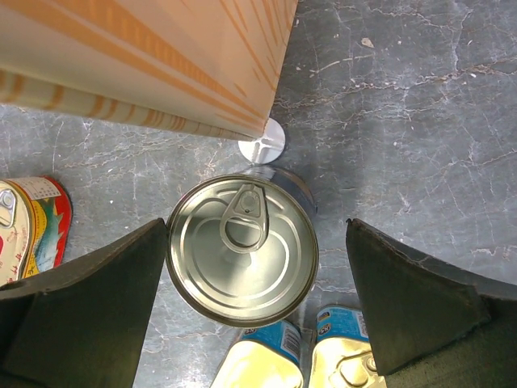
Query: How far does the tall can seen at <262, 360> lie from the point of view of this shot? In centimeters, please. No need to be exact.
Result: Estimated at 21 cm.
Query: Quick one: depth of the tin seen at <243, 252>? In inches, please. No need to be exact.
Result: Somewhere near 6 in.
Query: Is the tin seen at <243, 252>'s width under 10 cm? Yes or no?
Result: yes
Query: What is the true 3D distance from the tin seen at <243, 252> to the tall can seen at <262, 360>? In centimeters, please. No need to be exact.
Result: ~11 cm
